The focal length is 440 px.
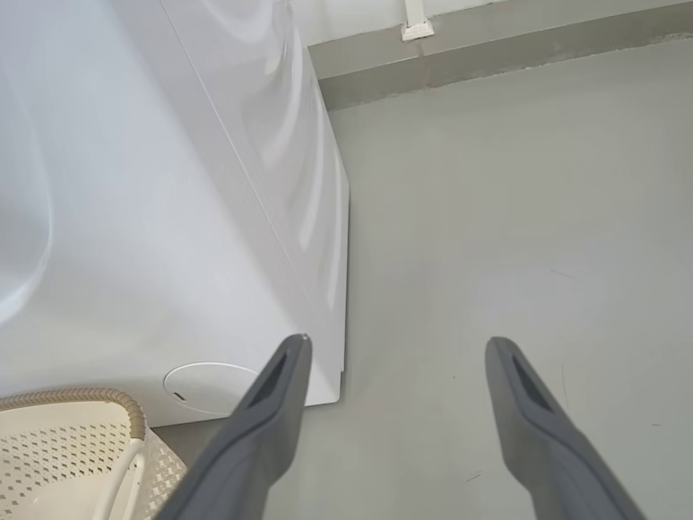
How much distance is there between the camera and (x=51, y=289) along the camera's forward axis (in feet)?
1.072

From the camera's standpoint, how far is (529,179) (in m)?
0.627

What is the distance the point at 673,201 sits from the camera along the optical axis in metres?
0.512

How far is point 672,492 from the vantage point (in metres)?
0.301

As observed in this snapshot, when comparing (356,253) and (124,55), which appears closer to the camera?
(124,55)

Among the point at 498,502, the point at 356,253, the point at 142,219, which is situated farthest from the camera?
the point at 356,253

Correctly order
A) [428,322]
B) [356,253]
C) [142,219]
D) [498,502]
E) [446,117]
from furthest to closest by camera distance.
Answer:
[446,117] > [356,253] > [428,322] > [498,502] > [142,219]

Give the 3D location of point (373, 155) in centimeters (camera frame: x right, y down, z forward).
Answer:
(4.9, -18.6, 78.9)

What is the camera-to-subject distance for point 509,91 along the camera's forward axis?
0.825 m

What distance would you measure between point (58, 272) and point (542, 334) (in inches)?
16.70

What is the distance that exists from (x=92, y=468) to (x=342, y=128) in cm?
69.6

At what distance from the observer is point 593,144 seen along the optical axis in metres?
0.641

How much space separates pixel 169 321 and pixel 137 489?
0.127 metres

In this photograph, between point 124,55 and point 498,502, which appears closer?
point 124,55

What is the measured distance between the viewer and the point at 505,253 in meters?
0.536

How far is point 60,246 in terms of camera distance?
0.297m

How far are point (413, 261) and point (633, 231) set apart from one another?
0.268 m

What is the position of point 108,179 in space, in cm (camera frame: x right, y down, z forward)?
(-13.6, -4.6, 26.1)

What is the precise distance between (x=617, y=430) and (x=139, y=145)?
16.12 inches

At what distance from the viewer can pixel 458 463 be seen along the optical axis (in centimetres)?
36.9

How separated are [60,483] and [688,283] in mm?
706

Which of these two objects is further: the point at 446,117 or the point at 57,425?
the point at 446,117

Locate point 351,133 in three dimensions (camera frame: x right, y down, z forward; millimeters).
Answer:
(12, -248, 870)
